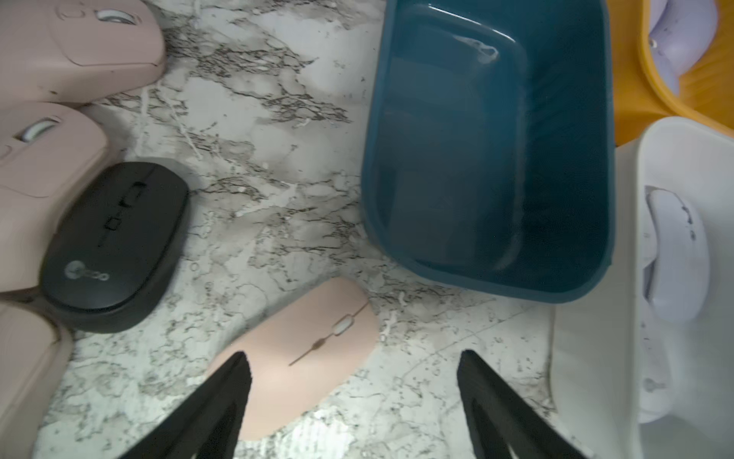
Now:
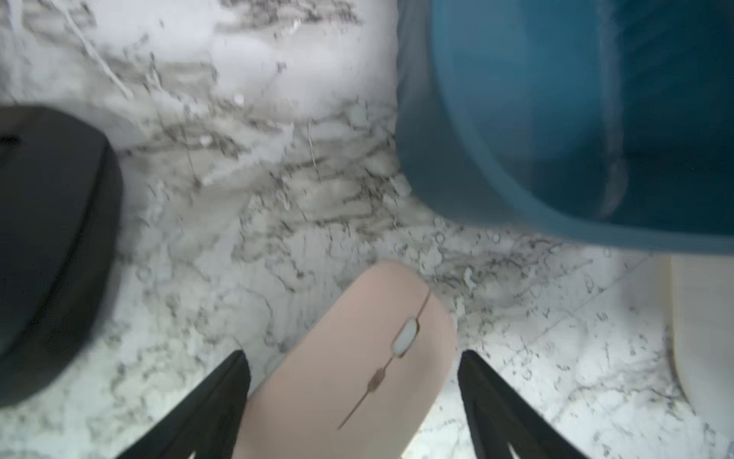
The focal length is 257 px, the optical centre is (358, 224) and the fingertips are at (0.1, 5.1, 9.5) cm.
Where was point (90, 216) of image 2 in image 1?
[174, 232]
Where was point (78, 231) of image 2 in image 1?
[168, 241]
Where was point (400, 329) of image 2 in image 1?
[339, 320]
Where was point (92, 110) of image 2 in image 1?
[178, 165]
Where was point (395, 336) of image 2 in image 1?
[335, 322]
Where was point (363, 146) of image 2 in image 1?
[340, 202]
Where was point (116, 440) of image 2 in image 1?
[164, 366]
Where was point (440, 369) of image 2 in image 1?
[365, 352]
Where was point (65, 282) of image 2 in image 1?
[158, 268]
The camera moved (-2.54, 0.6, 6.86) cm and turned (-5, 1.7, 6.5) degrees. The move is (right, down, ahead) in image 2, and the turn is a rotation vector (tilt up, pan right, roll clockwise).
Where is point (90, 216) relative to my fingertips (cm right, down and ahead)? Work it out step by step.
In image 1: (174, 232)
Lens distortion: small
Without the rotation = (174, 232) rotated by (5, -1.7, -6.5) degrees = (164, 231)
Shift in x = 164 - 90 = 74 px
Pixels from centre = 164 - 358 = -194 px
Depth = (focal length * move right - pixels from centre * move ahead) / shift = (257 * (-2.54) - (-194) * 6.86) / 74 = (-652.78 - (-1330.84)) / 74 = 678.06 / 74 = 9.2 cm
Right of the camera = (x - centre x) * depth / focal length = (90 - 358) * 9.2 / 257 = -9.6 cm
Down from the camera = (y - centre y) * depth / focal length = (216 - 224) * 9.2 / 257 = -0.3 cm
Offset = (right, down, depth) - fingertips = (-9.6, -0.3, 9.2) - (0.1, 5.1, 9.5) = (-9.7, -5.4, -0.3) cm
Between the fingers? no
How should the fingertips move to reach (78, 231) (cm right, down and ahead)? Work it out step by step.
In image 1: (168, 241)
Lens distortion: small
Without the rotation = (168, 241) rotated by (5, -1.7, -6.5) degrees = (159, 241)
Shift in x = 159 - 78 = 81 px
Pixels from centre = 159 - 358 = -199 px
Depth = (focal length * move right - pixels from centre * move ahead) / shift = (257 * (-2.54) - (-199) * 6.86) / 81 = (-652.78 - (-1365.14)) / 81 = 712.36 / 81 = 8.8 cm
Right of the camera = (x - centre x) * depth / focal length = (78 - 358) * 8.8 / 257 = -9.6 cm
Down from the camera = (y - centre y) * depth / focal length = (231 - 224) * 8.8 / 257 = 0.2 cm
Offset = (right, down, depth) - fingertips = (-9.6, 0.2, 8.8) - (0.1, 5.1, 9.5) = (-9.7, -4.9, -0.7) cm
Between the fingers? no
